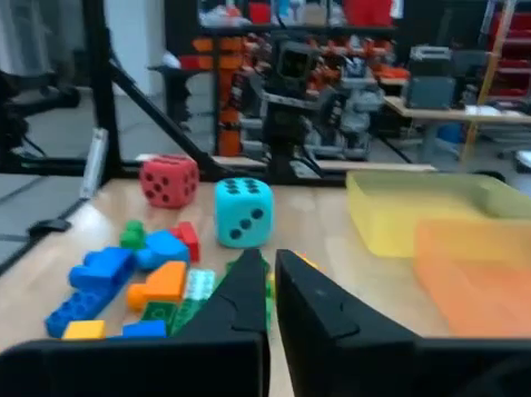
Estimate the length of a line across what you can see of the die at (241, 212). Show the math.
True size ≈ 8.1 cm
Opposite edges: (215, 212), (273, 212)
Size in the image = 273 − 215 = 58 px
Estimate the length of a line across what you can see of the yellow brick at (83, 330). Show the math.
True size ≈ 3.5 cm
Opposite edges: (66, 330), (105, 330)
Size in the image = 105 − 66 = 39 px
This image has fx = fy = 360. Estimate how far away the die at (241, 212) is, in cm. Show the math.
Depth = focal length × true size ÷ size in the image = 360 × 8.1 ÷ 58 = 50.3 cm
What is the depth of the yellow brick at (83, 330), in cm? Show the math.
Depth = focal length × true size ÷ size in the image = 360 × 3.5 ÷ 39 = 32.3 cm
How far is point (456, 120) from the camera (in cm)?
207.1
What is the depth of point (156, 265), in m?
0.45
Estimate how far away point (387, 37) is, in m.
2.00
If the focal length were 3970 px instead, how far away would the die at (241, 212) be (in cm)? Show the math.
Depth = focal length × true size ÷ size in the image = 3970 × 8.1 ÷ 58 = 554.4 cm
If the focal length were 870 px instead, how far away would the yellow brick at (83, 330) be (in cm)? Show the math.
Depth = focal length × true size ÷ size in the image = 870 × 3.5 ÷ 39 = 78.1 cm
